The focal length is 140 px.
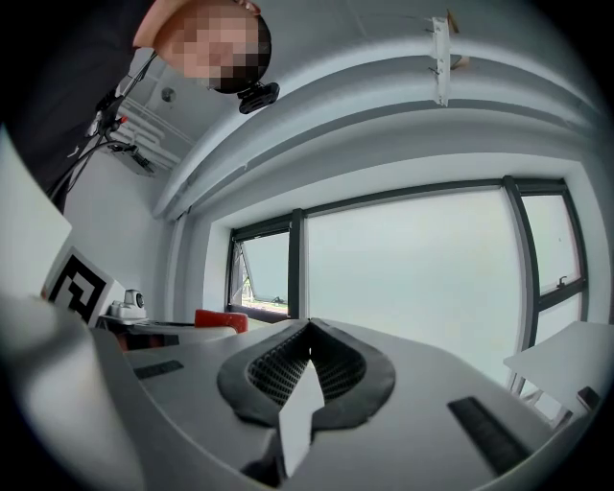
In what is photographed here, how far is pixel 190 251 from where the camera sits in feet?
5.16

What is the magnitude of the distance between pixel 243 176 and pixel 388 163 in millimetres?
1069

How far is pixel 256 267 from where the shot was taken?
5.182ft

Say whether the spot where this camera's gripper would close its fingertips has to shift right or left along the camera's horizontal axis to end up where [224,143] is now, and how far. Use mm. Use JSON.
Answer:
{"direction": "left", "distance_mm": 652}

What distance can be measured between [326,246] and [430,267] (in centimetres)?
72.2

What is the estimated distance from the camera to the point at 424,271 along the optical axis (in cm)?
75.6

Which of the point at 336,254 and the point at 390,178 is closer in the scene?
the point at 390,178

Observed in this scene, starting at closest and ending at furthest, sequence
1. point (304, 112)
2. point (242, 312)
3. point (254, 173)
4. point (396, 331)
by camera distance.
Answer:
point (304, 112), point (396, 331), point (254, 173), point (242, 312)

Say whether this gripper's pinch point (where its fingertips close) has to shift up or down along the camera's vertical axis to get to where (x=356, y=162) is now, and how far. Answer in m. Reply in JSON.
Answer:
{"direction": "up", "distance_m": 0.520}

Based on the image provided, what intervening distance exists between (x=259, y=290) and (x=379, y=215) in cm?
143.1

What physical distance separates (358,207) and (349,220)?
11.5 centimetres

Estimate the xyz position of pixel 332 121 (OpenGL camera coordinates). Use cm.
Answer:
(13.8, 71.0, -67.3)

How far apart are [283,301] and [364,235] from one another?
3.248 feet

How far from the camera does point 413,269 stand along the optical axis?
792mm

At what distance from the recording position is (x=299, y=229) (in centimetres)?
112.8

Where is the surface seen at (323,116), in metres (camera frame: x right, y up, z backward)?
(0.079, 0.658, -0.592)

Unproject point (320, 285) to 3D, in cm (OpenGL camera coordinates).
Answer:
(9.4, -29.4, -105.7)

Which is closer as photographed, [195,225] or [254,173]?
[254,173]

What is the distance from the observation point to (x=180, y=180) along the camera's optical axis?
3.149 feet

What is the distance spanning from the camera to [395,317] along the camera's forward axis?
78.2 cm

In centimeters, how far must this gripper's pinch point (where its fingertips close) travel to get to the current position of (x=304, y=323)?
1.0

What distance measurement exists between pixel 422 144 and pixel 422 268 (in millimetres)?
725

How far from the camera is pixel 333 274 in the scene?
1.03m

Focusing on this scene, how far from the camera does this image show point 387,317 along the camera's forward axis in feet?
2.65

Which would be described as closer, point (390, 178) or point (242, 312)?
point (390, 178)

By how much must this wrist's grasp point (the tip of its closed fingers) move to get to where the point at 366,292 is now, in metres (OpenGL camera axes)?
(0.390, -0.254, -0.797)

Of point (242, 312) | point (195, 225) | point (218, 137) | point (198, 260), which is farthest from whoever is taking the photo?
point (195, 225)
